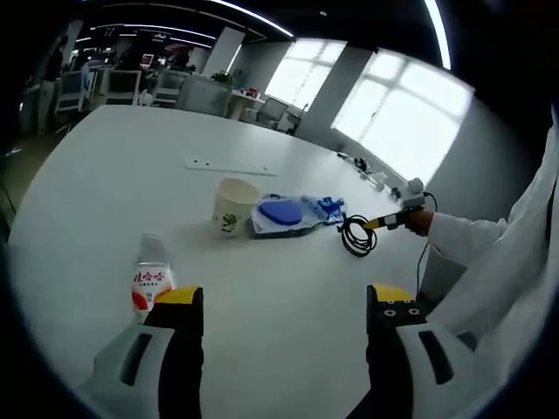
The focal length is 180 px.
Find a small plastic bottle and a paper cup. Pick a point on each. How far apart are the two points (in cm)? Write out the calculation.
Small plastic bottle: at (151, 278), depth: about 13.4 cm
Paper cup: at (234, 206), depth: about 25.4 cm
Gap across the image: about 9.0 cm
Depth gap = 25.4 - 13.4 = 12.0 cm
Distance = sqrt(gap across the image^2 + depth gap^2) = sqrt(9.0^2 + 12.0^2) = 15.0 cm
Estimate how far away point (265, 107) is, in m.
2.868
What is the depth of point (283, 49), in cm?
343.8
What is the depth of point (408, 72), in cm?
166.9
